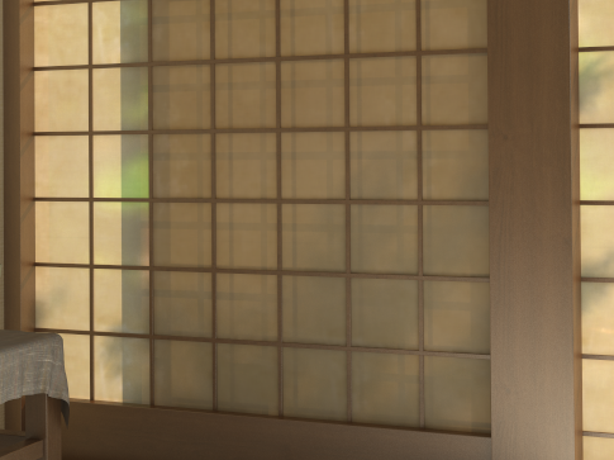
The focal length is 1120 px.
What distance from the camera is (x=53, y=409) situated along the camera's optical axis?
346 centimetres

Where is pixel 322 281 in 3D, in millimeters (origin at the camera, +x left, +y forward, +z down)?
(-52, 3908, 177)

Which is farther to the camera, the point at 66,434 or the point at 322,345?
the point at 66,434

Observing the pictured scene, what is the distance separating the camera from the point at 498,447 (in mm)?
3628

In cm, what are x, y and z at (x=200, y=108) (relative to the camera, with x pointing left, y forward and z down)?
(38, 403, -44)

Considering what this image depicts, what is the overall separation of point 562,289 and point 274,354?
1.06m

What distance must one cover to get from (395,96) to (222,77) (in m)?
0.65

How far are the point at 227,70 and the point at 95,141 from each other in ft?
1.98

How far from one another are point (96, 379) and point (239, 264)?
0.74 metres

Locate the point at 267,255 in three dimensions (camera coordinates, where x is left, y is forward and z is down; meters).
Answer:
(0.14, 3.98, 0.09)

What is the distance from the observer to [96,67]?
417cm

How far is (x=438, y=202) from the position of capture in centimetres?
373

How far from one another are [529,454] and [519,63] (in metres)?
1.22

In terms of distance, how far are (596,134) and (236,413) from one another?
1578 mm

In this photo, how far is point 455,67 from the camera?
3.69 metres

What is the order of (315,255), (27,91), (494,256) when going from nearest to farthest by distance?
1. (494,256)
2. (315,255)
3. (27,91)

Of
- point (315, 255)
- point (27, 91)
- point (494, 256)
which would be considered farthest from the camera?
point (27, 91)

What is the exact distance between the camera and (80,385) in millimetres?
4291

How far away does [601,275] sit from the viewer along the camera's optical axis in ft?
12.0

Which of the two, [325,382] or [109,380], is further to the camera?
[109,380]

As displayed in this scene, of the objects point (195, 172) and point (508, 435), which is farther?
point (195, 172)

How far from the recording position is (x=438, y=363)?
378cm

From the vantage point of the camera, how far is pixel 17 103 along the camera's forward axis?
4.21 m
